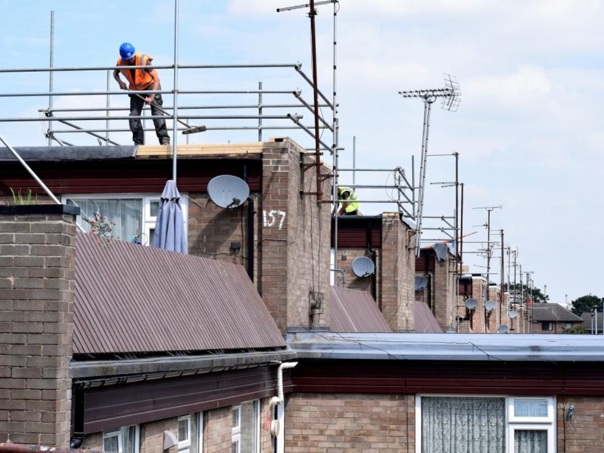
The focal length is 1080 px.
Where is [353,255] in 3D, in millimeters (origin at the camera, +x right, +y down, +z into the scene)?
(1455, 824, 30404)

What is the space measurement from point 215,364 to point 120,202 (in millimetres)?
6220

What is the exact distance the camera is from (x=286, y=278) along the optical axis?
1698 cm

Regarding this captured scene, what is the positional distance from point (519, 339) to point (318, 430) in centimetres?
342

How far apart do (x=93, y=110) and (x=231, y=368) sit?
713 centimetres

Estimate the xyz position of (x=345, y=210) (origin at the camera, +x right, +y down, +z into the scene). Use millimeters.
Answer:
(1301, -483, 32325)

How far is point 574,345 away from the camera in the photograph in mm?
15918

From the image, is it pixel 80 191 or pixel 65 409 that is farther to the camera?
pixel 80 191

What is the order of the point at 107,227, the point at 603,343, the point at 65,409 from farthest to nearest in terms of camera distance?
1. the point at 603,343
2. the point at 107,227
3. the point at 65,409

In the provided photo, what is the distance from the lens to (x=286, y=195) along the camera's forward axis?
1717 centimetres

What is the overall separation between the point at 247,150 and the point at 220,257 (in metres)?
1.79

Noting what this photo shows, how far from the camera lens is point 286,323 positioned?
1684 cm

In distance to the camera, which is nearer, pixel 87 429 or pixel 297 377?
pixel 87 429

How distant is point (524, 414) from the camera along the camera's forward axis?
16076 millimetres

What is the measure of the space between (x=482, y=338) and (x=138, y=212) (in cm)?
591

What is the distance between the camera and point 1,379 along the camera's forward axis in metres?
8.57

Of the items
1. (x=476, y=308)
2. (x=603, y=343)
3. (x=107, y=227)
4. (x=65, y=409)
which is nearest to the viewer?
(x=65, y=409)

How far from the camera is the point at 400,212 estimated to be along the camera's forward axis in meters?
30.5

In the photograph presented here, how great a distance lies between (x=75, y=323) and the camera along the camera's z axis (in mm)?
9413

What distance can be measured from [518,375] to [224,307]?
4.63 m

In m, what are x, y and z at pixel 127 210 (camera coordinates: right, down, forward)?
(-2.86, -0.27, 17.71)

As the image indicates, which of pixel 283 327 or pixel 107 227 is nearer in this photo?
pixel 107 227

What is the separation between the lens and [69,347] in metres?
8.69
